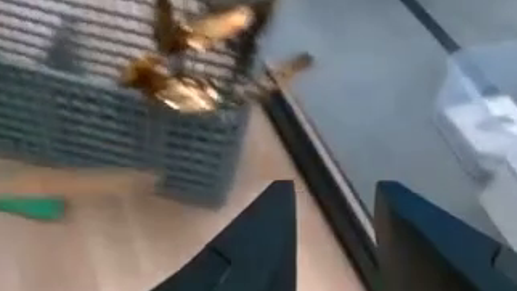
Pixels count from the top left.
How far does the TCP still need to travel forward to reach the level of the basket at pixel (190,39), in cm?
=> 27.2 centimetres.
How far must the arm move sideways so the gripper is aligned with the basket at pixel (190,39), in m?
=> 0.075 metres left.
